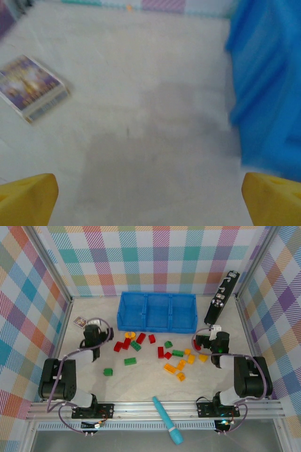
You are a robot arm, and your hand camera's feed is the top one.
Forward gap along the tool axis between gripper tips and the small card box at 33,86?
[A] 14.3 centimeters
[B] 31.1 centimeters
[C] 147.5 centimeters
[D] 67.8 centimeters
[A] 14.3 centimeters
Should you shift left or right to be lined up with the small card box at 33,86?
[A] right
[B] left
[B] left
